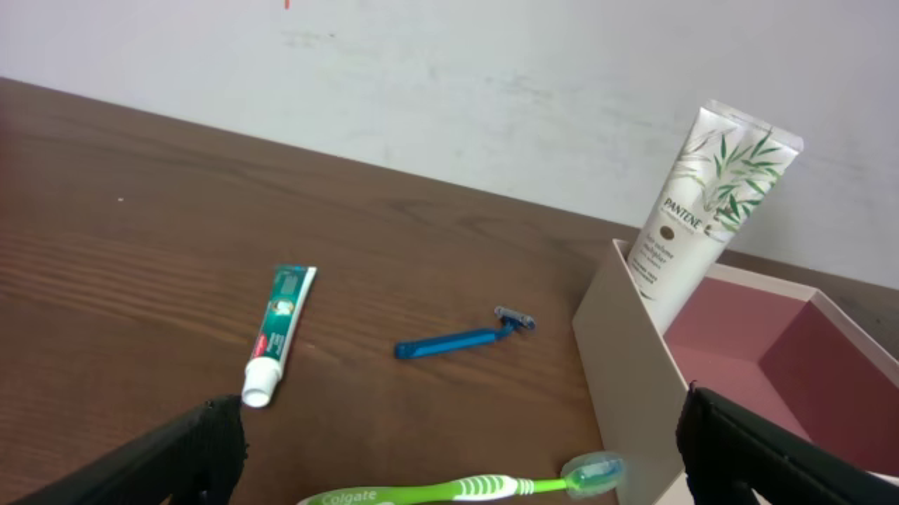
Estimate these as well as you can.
**Question:** To check whether a tray fits between them, you run a ruler from the tube @ (738, 152) toward the green toothbrush @ (594, 470). Which way in the picture does it point, right or left?
**Answer:** left

**Question:** If x increases rightward in the image, is the image x of the blue razor @ (441, 344) minus the image x of the green toothbrush @ (594, 470) negative or positive?
**Answer:** negative

**Question:** Looking from the camera, on which side of the tube @ (738, 152) would you find the blue razor @ (441, 344), right or left?
**Answer:** left

**Question:** In a Cartesian frame with y pointing up over the image, would subtracting the y of the tube @ (738, 152) from the y of the blue razor @ (441, 344) give a negative or positive number?
**Answer:** negative

